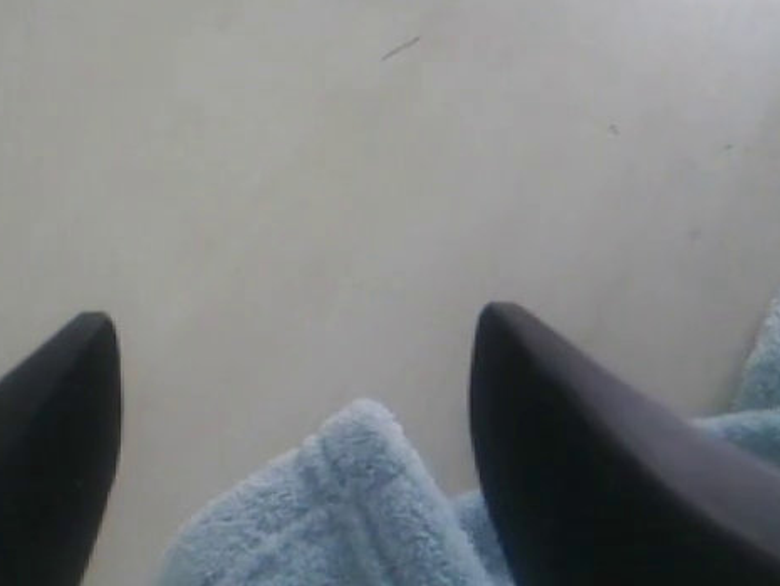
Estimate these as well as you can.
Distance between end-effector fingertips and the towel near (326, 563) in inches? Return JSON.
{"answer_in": 4.1}

